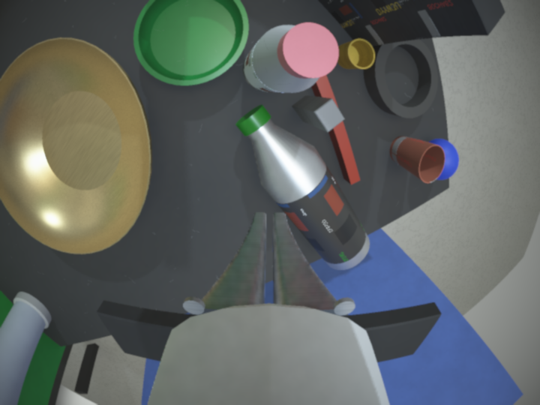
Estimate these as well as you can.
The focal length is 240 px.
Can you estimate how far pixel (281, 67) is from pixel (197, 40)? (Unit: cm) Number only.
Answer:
12.8
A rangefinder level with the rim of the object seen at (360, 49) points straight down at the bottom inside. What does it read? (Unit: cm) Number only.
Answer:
2.8
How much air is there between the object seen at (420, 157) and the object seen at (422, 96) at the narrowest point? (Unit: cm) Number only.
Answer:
2.6
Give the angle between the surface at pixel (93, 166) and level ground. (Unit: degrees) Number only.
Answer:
0
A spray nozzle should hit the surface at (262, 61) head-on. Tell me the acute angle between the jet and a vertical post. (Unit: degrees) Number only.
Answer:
67
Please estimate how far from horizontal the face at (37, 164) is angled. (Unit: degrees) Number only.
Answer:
33
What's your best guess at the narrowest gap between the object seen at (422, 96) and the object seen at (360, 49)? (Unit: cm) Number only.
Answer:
0.6
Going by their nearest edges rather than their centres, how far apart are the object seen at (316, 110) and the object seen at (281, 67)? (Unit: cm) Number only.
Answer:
2.3
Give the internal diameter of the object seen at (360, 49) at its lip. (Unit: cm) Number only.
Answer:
2.9
